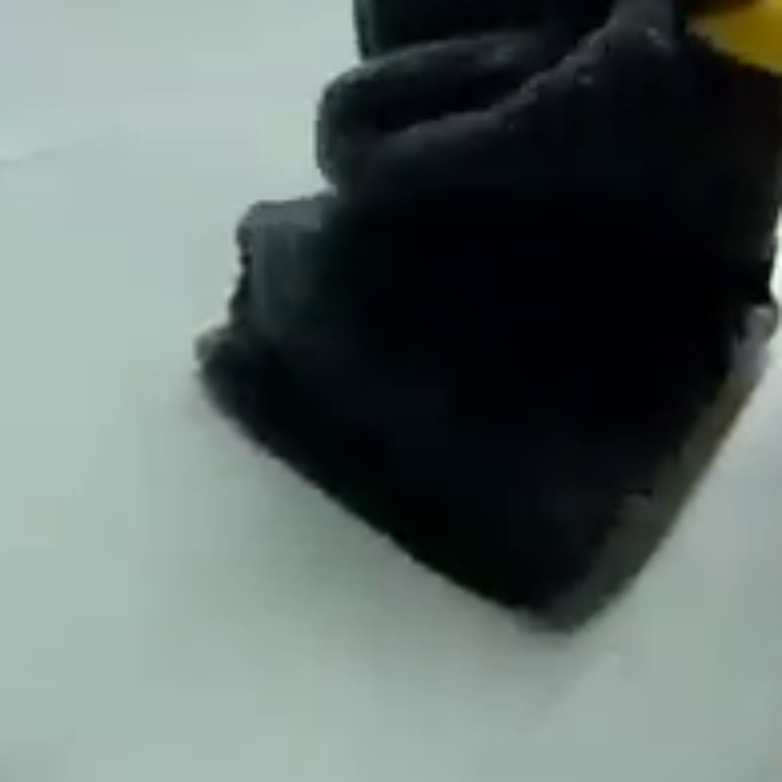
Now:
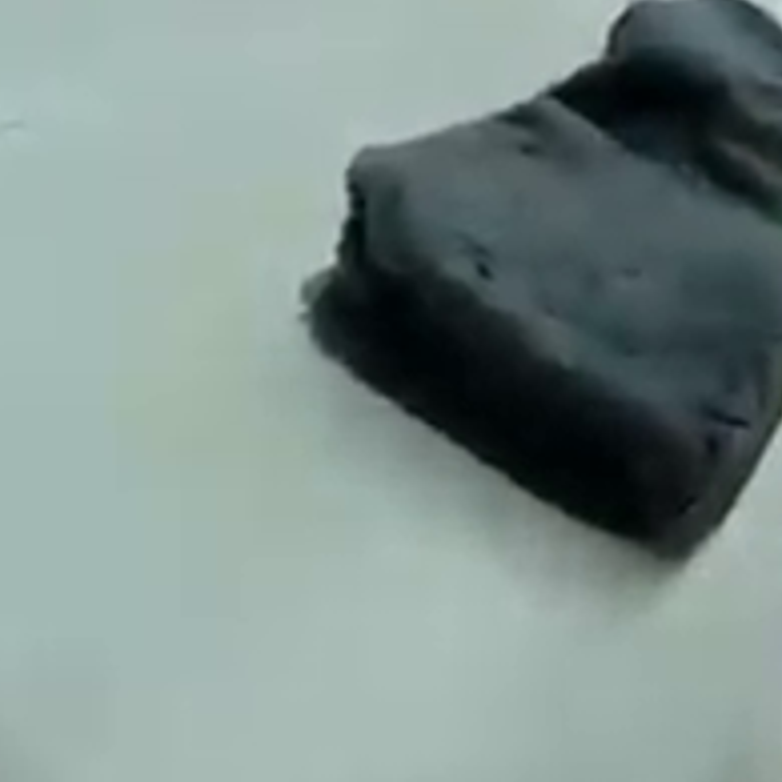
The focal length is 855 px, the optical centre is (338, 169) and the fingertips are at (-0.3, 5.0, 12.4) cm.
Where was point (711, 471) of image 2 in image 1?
[607, 543]
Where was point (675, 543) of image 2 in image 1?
[569, 616]
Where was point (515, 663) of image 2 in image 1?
[429, 725]
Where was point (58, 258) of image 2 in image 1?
[37, 298]
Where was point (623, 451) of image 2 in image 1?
[515, 525]
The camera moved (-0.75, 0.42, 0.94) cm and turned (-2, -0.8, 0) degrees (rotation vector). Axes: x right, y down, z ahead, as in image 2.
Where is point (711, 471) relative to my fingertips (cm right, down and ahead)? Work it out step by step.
Same point in image 1: (607, 543)
Lens distortion: too large to triangulate
Estimated depth ~ 18.7 cm
Right of the camera ~ 9.2 cm
Down from the camera ~ 7.4 cm
Offset = (right, down, depth) - fingertips = (9.2, 7.4, 18.7) - (-0.3, 5.0, 12.4) = (9.5, 2.4, 6.3) cm
Between the fingers? no
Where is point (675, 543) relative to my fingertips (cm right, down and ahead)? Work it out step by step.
Same point in image 1: (569, 616)
Lens distortion: too large to triangulate
Estimated depth ~ 19.6 cm
Right of the camera ~ 8.8 cm
Down from the camera ~ 9.8 cm
Offset = (right, down, depth) - fingertips = (8.8, 9.8, 19.6) - (-0.3, 5.0, 12.4) = (9.1, 4.8, 7.2) cm
Between the fingers? no
